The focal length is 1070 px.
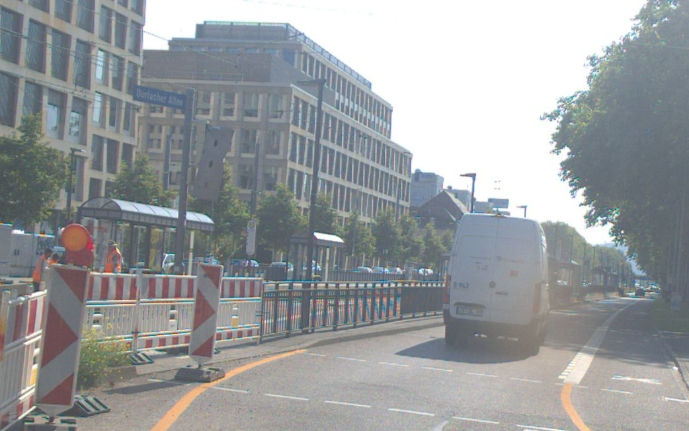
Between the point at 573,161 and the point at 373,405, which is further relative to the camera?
the point at 573,161

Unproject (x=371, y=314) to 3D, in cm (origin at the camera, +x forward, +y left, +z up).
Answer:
(2406, -61, -214)

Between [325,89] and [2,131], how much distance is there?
50.3m

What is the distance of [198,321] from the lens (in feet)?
40.9

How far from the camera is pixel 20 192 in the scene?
57986 mm

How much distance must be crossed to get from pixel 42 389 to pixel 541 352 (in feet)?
47.2

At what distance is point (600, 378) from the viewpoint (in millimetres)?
16890

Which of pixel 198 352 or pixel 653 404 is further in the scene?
pixel 653 404

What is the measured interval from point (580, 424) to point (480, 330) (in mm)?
10105

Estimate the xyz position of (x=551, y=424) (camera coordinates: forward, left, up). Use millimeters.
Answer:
(10872, -2140, -2059)

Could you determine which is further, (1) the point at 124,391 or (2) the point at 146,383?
(2) the point at 146,383

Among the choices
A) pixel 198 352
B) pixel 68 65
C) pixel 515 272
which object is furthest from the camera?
pixel 68 65

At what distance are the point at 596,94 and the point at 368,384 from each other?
3671 cm

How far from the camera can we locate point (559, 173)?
51.9 m

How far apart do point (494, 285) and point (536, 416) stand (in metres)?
9.32

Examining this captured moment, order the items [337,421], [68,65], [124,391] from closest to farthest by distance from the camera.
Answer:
[337,421], [124,391], [68,65]

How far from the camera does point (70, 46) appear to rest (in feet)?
242

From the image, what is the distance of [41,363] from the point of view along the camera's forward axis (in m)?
8.24

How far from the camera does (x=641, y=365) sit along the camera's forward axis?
2059 centimetres

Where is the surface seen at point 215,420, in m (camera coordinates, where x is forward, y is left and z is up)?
(9.70, 1.16, -1.76)

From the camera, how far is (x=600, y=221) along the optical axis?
73127 millimetres

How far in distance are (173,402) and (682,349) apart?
717 inches

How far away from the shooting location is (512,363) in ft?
59.9
